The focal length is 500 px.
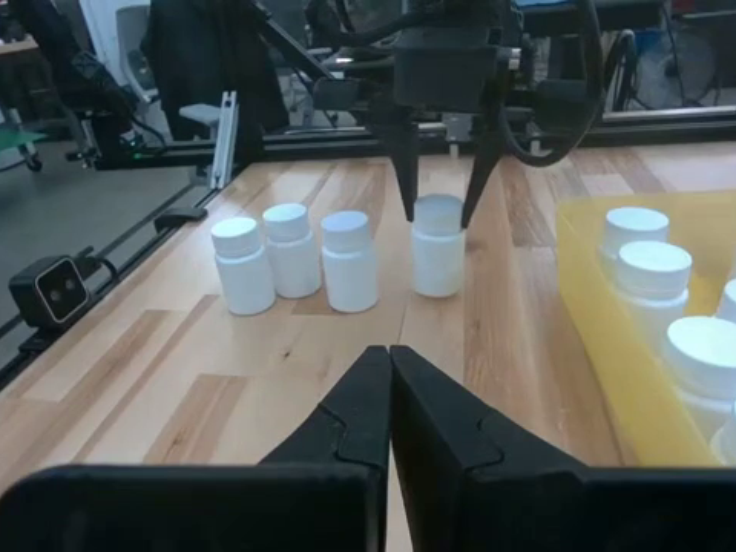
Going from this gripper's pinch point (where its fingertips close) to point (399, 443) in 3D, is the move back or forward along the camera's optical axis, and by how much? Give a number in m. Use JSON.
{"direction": "back", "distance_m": 0.020}

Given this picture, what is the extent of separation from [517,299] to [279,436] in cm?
20.7

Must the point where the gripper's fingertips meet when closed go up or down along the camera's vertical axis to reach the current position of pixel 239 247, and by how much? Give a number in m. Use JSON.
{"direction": "up", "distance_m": 0.040}

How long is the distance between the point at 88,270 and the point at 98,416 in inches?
7.04

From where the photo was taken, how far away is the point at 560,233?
0.370m

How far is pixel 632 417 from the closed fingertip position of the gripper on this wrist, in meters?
0.199

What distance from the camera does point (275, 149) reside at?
0.759 meters

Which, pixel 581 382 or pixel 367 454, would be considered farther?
pixel 581 382

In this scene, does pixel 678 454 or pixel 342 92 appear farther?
pixel 342 92

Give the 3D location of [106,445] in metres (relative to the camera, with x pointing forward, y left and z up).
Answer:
(0.287, 0.156, -0.101)

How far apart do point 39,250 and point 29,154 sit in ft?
5.932

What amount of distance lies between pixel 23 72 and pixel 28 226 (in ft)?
4.547

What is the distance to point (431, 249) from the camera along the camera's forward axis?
36.5 cm

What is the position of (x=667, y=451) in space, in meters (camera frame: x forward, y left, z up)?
(0.211, -0.124, -0.073)

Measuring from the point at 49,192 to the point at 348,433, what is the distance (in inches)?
154.73

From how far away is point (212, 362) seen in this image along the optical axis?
346 millimetres

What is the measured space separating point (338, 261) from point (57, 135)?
4.462 m

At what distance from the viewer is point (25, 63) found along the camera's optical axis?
132.09 inches

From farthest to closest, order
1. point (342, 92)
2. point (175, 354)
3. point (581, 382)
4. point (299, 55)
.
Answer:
point (299, 55) → point (175, 354) → point (342, 92) → point (581, 382)

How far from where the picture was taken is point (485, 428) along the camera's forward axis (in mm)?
69

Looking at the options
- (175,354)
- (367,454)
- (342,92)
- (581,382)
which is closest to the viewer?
(367,454)

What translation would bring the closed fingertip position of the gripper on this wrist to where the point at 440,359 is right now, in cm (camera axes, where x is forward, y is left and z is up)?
(22.3, -4.3, -3.6)

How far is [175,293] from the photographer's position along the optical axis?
0.435 meters

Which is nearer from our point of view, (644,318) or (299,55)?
(644,318)

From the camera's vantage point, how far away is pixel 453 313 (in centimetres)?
37.6

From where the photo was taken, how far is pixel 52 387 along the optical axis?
335mm

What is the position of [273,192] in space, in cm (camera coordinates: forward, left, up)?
(63.9, 12.3, 10.8)
